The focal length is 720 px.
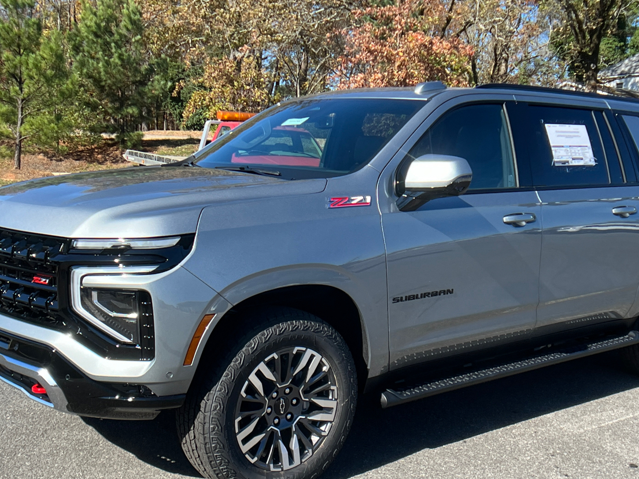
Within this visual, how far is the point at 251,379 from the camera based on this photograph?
3.21 meters

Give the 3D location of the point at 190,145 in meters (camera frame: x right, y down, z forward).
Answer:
(-5.38, -3.91, 30.48)

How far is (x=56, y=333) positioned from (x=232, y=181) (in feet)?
3.57

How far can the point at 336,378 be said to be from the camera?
345 cm

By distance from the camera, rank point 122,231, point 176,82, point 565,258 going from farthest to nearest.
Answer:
point 176,82
point 565,258
point 122,231

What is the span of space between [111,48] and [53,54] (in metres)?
4.14

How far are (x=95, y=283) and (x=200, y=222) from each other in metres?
0.48

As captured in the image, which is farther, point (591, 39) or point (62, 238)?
point (591, 39)

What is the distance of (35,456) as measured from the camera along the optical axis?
12.2 feet

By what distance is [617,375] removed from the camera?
211 inches

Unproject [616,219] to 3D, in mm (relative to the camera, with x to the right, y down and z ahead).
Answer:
(1907, -126, 4589)

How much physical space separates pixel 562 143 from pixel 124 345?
298 centimetres

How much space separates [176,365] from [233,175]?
1.19m

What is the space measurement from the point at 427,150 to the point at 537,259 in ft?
3.11

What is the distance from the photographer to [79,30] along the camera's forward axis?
2673cm

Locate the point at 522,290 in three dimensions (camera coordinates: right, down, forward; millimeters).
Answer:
(1166, 292, 4119)

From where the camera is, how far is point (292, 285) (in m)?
3.27

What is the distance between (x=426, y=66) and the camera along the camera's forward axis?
18.4 metres

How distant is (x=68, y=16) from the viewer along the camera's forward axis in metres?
43.9

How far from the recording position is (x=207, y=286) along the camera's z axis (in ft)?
9.88

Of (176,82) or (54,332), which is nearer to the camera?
(54,332)

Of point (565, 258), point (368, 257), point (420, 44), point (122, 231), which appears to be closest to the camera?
point (122, 231)
